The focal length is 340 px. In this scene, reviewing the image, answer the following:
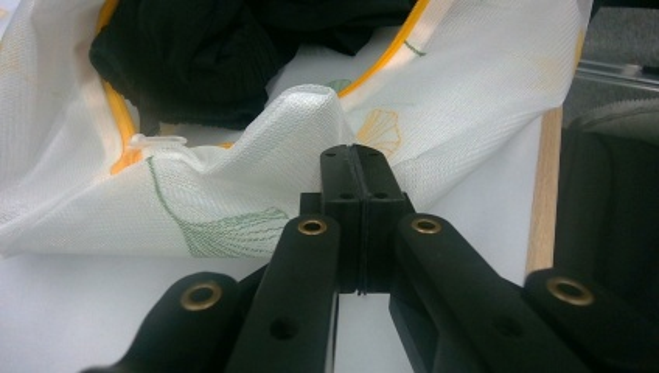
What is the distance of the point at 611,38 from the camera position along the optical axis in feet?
3.486

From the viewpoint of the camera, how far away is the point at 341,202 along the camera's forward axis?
3.28 inches

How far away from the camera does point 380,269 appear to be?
3.40 inches

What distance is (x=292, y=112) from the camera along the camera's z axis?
0.110 meters

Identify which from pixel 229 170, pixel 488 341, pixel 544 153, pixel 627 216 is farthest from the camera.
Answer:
pixel 627 216

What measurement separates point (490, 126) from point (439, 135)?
2.3cm

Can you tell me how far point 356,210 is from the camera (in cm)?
8.4

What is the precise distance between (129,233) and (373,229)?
0.090 metres

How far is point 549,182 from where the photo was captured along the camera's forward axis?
15.5cm

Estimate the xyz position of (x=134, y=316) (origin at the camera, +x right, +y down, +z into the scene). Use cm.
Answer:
(-7.9, 5.3, 13.6)

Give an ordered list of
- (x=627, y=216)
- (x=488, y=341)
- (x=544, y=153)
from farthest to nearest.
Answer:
(x=627, y=216), (x=544, y=153), (x=488, y=341)

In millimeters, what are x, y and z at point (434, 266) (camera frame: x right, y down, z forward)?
(20, 15, 63)

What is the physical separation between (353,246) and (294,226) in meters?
0.017

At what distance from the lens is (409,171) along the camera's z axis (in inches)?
5.36

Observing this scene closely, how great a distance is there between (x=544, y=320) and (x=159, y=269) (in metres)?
0.136

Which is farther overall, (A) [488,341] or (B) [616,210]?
(B) [616,210]

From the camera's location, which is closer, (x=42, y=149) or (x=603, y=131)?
(x=42, y=149)

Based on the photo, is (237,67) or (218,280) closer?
(218,280)

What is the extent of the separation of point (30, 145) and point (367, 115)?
0.521 feet

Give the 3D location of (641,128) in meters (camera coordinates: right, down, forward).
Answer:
(0.273, -0.050, 0.292)

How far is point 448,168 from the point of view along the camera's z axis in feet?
0.454

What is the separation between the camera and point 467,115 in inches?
5.93
